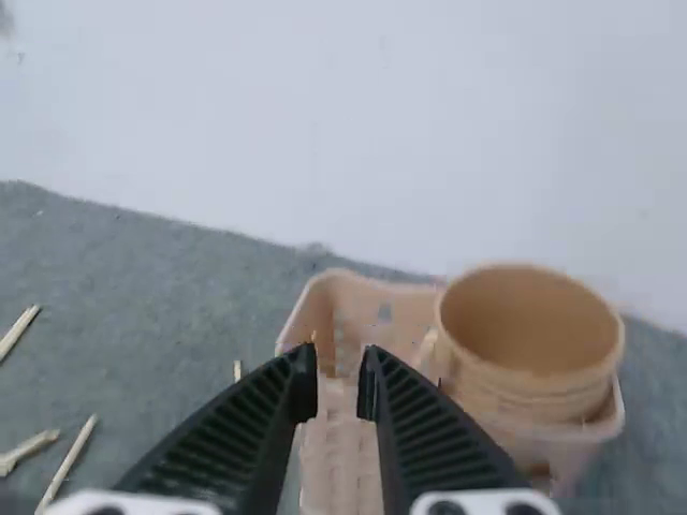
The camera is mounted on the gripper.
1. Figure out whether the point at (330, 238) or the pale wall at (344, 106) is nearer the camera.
The pale wall at (344, 106).
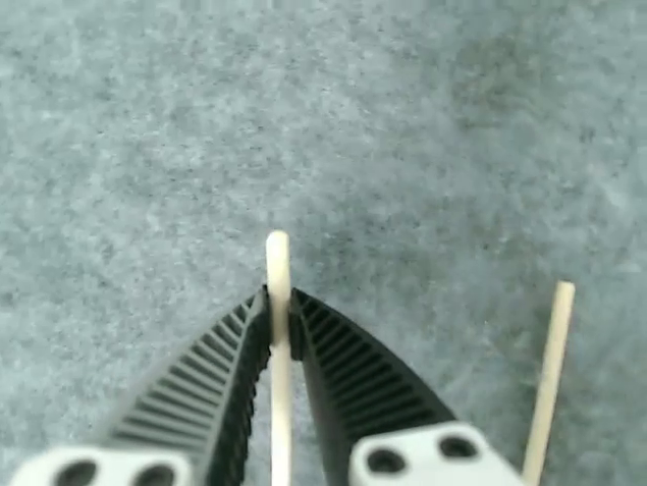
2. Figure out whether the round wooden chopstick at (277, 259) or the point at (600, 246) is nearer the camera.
The round wooden chopstick at (277, 259).
